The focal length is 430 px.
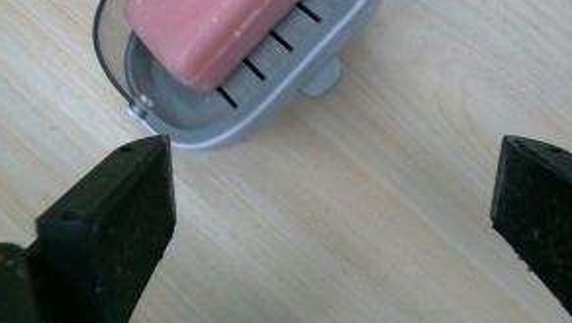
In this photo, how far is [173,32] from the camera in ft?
0.525

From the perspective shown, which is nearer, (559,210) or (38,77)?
(559,210)

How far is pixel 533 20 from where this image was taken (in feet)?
0.687

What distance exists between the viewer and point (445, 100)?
216 millimetres

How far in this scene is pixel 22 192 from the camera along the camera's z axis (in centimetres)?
23.9

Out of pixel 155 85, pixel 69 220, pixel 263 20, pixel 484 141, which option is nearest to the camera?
pixel 69 220

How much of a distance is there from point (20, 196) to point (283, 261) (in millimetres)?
149

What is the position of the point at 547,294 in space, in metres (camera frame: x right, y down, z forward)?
(0.136, 0.069, 0.222)

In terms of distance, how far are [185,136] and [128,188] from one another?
10.1 centimetres

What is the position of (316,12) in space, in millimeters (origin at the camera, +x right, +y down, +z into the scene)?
(13, -63, 176)

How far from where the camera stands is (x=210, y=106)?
190 millimetres

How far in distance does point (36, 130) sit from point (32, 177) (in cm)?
2.6

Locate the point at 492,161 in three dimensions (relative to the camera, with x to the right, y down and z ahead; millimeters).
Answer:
(107, 0, 218)

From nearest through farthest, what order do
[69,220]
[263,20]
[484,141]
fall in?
1. [69,220]
2. [263,20]
3. [484,141]

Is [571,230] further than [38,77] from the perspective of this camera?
No

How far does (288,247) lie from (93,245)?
6.69 inches

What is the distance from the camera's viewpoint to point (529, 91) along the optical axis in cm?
21.3

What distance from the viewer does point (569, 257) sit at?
0.077 metres

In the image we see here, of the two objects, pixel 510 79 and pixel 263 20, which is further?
pixel 510 79

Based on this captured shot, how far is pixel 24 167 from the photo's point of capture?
238mm

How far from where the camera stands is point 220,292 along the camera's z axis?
9.23 inches

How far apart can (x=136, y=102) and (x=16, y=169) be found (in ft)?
0.348

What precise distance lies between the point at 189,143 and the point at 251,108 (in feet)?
0.099
